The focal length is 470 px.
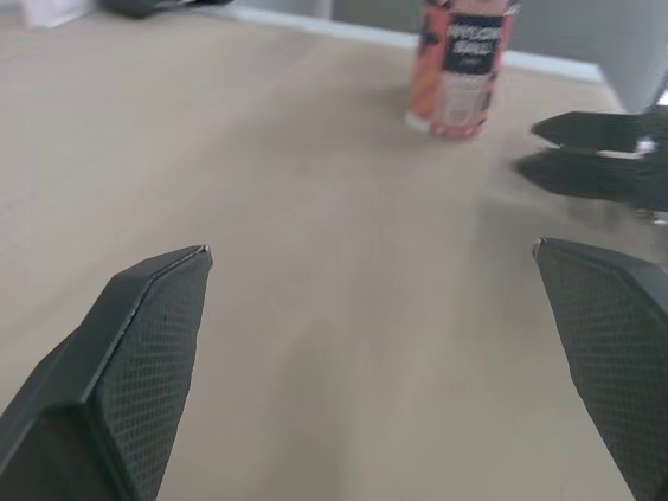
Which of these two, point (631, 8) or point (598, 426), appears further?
point (631, 8)

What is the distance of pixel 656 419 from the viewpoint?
0.210ft

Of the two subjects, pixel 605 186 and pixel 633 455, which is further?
pixel 605 186

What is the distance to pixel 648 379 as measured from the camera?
66mm

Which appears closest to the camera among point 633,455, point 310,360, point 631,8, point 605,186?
point 633,455

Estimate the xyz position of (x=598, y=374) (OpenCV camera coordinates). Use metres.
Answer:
(0.045, 0.021, 0.078)

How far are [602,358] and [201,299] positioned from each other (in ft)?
0.247

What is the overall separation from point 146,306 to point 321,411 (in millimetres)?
117

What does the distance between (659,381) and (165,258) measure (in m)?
0.082

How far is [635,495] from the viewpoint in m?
0.068

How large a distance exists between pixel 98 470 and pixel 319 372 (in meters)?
0.130

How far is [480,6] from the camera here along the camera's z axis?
34.1 cm

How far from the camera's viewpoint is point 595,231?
29.8cm

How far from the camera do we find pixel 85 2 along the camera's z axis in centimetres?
64.9

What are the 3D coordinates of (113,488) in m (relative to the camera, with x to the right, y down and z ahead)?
(-0.030, 0.032, 0.062)

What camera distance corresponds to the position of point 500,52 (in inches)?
14.55

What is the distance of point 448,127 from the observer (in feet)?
1.297

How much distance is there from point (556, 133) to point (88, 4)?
0.663m

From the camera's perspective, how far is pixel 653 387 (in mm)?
65

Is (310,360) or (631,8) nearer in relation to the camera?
(310,360)

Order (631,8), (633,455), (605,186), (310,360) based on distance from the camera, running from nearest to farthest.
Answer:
(633,455)
(310,360)
(605,186)
(631,8)

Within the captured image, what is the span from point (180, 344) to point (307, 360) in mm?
113

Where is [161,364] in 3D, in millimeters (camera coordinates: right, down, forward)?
(-27, 18, 73)
